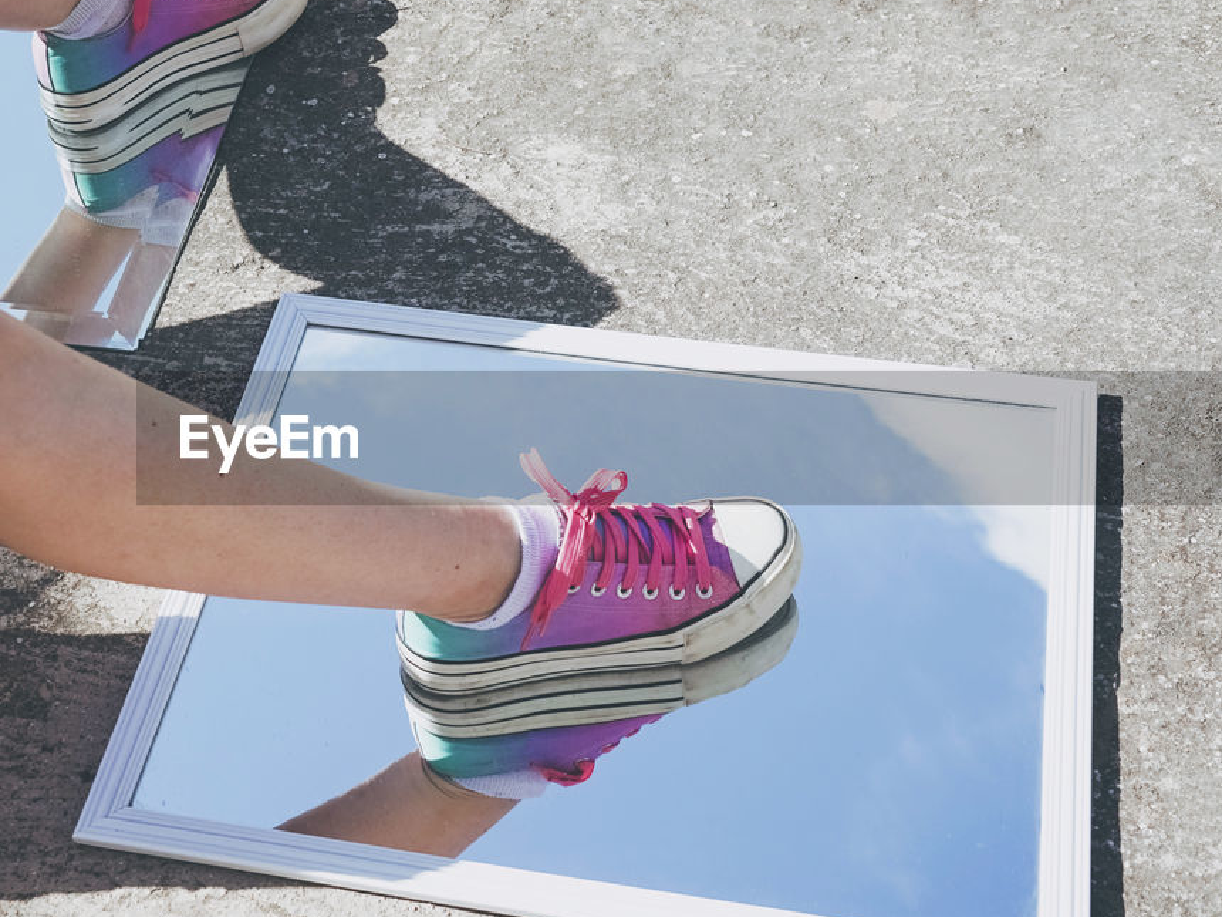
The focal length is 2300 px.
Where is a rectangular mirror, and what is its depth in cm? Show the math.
Position in the image: (773, 742)
Endpoints: (169, 610), (1086, 691)
Size in the image = sqrt((1086 - 169)^2 + (691 - 610)^2) = 921 px
Physical size: about 59.0 cm
Depth = focal length * physical size / size in the image = 2300 * 59.0 / 921 = 147.3 cm
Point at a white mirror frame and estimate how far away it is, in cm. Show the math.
Position in the image: (621, 900)
Endpoints: (141, 667), (1086, 739)
Size in the image = sqrt((1086 - 141)^2 + (739 - 667)^2) = 948 px
Physical size: about 58.0 cm
Depth = focal length * physical size / size in the image = 2300 * 58.0 / 948 = 140.7 cm
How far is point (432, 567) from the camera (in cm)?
131.4
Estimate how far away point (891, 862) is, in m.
1.39
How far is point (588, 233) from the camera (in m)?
1.71
